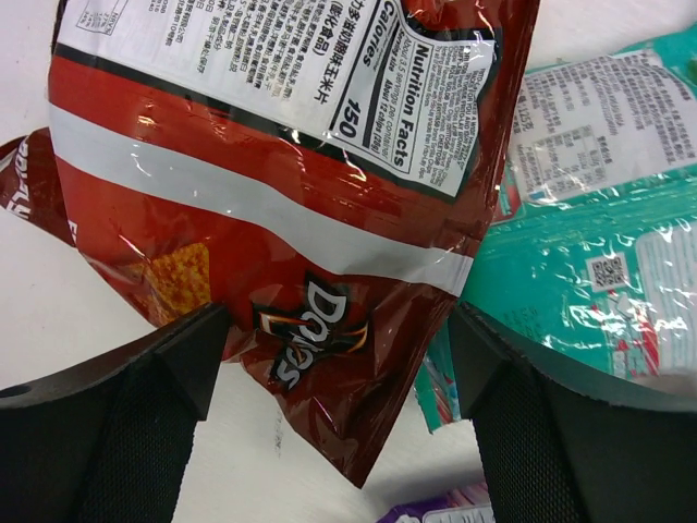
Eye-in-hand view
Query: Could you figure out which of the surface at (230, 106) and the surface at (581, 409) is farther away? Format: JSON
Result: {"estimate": "surface at (230, 106)"}
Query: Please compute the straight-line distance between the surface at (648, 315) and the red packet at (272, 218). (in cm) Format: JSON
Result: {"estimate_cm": 13.2}
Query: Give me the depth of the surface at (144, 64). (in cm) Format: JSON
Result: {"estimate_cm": 11.3}
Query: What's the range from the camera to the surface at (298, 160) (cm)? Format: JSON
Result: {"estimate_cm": 11.6}
